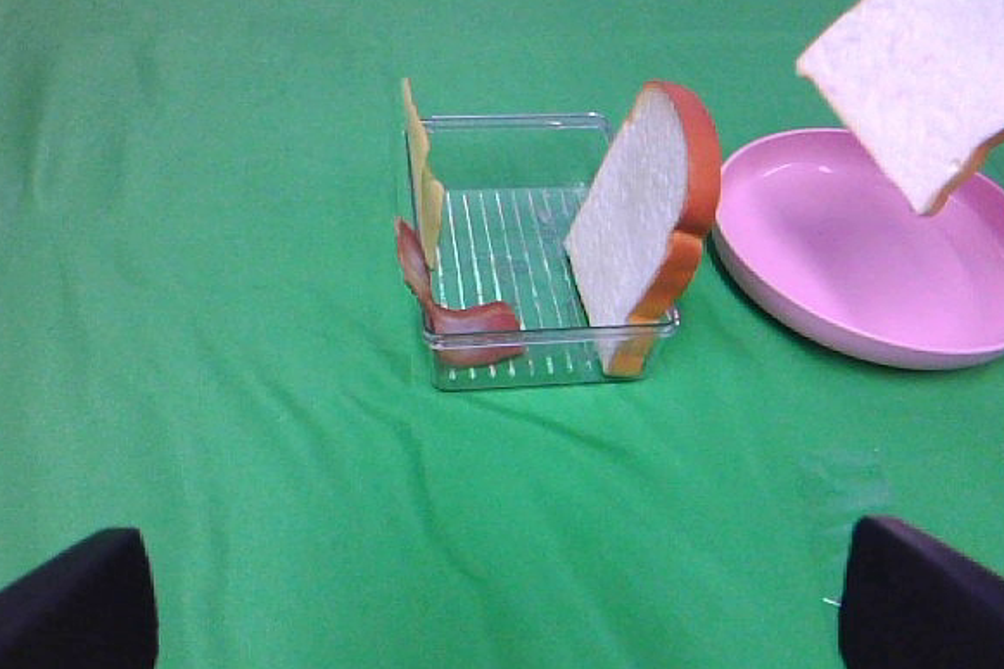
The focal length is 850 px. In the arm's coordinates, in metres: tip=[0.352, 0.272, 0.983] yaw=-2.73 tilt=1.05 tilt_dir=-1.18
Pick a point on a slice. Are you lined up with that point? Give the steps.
Slice: pixel (645, 218)
Going straight down, the gripper lands: below the picture
Error right in the picture ~ 0.086 m
Error up in the picture ~ 0.275 m
Picture right, in the arm's axes = (cos(yaw), sin(yaw)) = (cos(-2.73), sin(-2.73)) = (-0.916, -0.400)
Picture up, in the arm's axes = (-sin(yaw), cos(yaw)) = (0.400, -0.916)
Move = error right * picture right + error up * picture up = 0.086 * (-0.916, -0.400) + 0.275 * (0.400, -0.916) = (0.031, -0.286) m
New position = tip + move = (0.352, 0.272) + (0.031, -0.286) = (0.383, -0.014) m
Distance to move = sqrt(0.031**2 + (-0.286)**2) = 0.288 m
Lined up (within 0.02 m)? 0.288 >= 0.02, so no
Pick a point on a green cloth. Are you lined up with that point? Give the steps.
Green cloth: pixel (545, 595)
Going straight down, the gripper lands: below the picture
Error right in the picture ~ 0.039 m
Error up in the picture ~ 0.111 m
Picture right, in the arm's axes = (cos(yaw), sin(yaw)) = (cos(-2.73), sin(-2.73)) = (-0.916, -0.400)
Picture up, in the arm's axes = (-sin(yaw), cos(yaw)) = (0.400, -0.916)
Move = error right * picture right + error up * picture up = 0.039 * (-0.916, -0.400) + 0.111 * (0.400, -0.916) = (0.009, -0.117) m
New position = tip + move = (0.352, 0.272) + (0.009, -0.117) = (0.361, 0.155) m
Distance to move = sqrt(0.009**2 + (-0.117)**2) = 0.117 m
Lined up (within 0.02 m)? 0.117 >= 0.02, so no
